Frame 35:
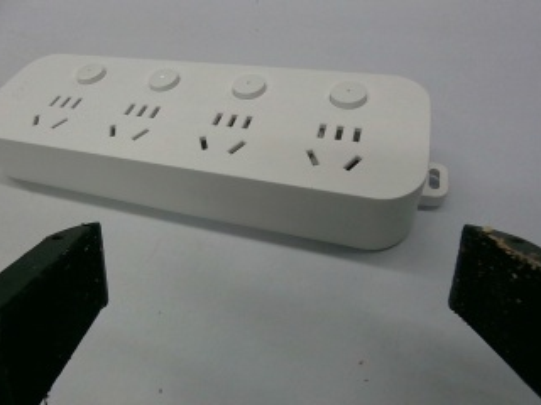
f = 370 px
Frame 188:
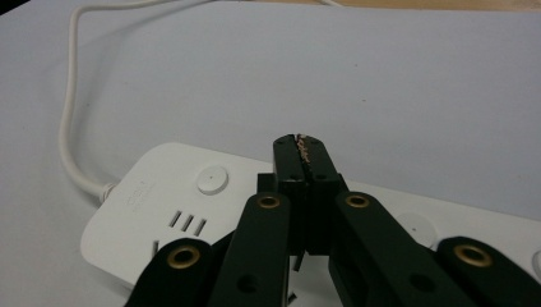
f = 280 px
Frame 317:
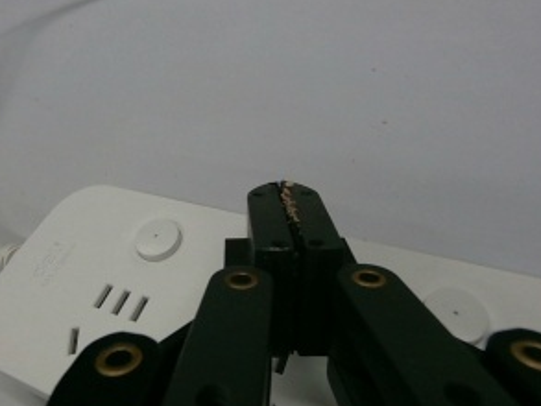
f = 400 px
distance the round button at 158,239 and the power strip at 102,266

1.9 cm

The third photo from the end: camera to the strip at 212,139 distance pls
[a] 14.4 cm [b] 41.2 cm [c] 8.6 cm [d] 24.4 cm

[a]

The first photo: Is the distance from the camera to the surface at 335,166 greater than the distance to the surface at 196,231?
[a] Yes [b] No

[b]

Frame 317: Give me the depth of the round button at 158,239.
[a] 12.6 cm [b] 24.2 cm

[a]

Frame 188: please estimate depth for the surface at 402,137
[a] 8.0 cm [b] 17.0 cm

[b]

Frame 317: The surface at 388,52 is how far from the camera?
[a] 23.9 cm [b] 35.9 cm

[a]

